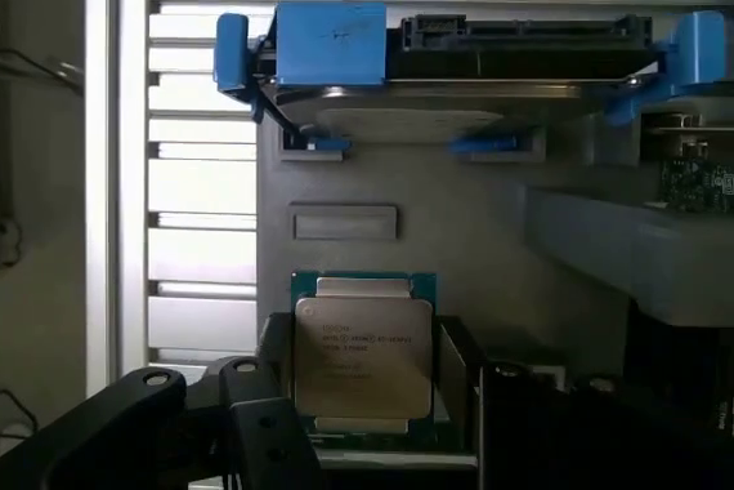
What's the distance from my viewpoint to the larger silver hard drive? ~12.4 cm.
Give me the width of the small raised grey bar, please. ~1.9 cm.
Need depth of the grey moulded fixture plate from the camera. ~27.1 cm.
What would the small raised grey bar measure tip to tip? ~5.5 cm.
Looking at this photo, what's the depth of the small raised grey bar? ~26.6 cm.
